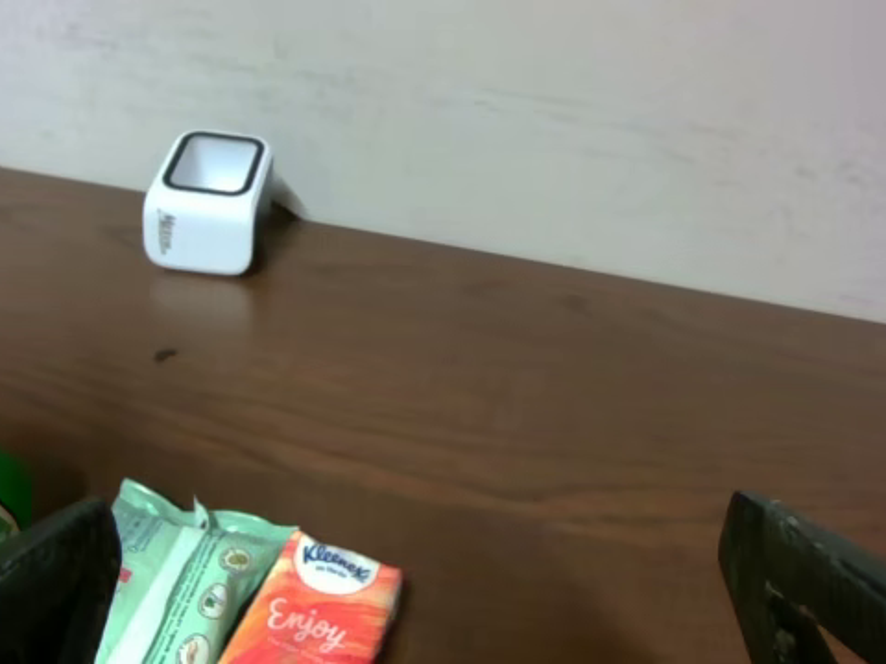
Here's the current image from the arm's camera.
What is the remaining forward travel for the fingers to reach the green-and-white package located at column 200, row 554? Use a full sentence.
The forward offset of the green-and-white package located at column 200, row 554 from the gripper's fingertips along the tool axis is 4.1 inches.
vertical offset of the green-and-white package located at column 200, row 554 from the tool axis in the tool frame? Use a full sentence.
In the gripper's frame, the vertical correction needed to align with the green-and-white package located at column 200, row 554 is 4.2 inches down.
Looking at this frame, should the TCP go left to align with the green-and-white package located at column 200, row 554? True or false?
true
